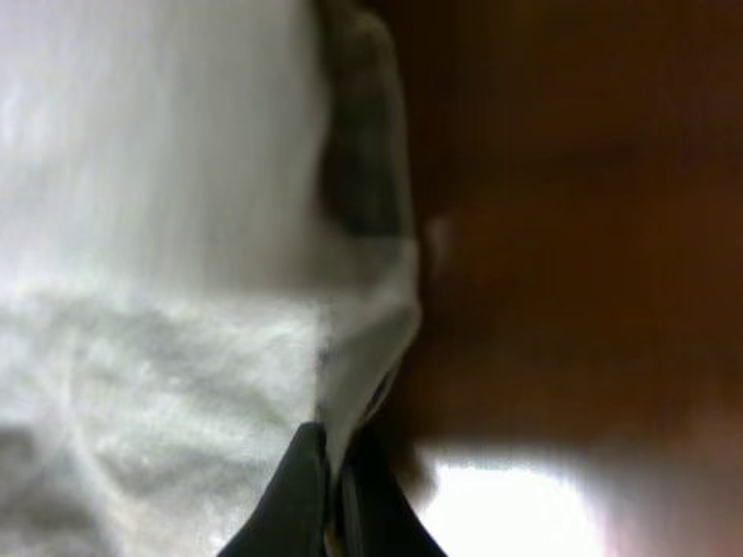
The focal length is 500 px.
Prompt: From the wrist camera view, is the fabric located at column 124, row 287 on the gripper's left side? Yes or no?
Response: Yes

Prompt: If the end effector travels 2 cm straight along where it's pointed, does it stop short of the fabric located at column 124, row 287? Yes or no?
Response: Yes

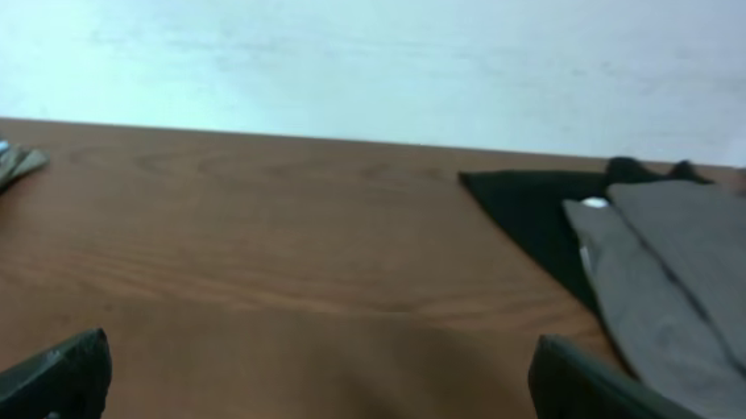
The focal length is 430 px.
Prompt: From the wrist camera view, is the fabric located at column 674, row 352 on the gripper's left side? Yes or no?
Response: No

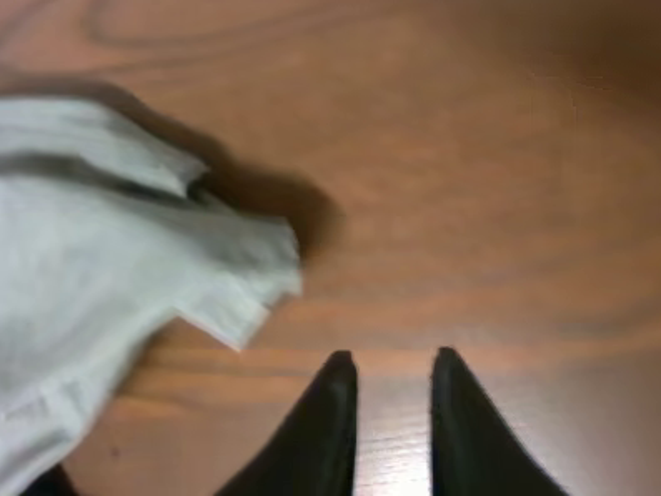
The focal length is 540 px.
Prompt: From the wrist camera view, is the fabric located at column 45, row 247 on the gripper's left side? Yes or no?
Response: Yes

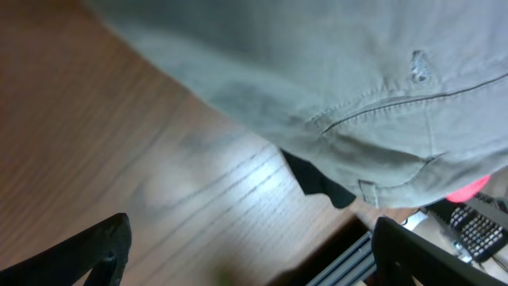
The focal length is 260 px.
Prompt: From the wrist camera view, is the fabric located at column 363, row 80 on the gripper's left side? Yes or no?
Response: No

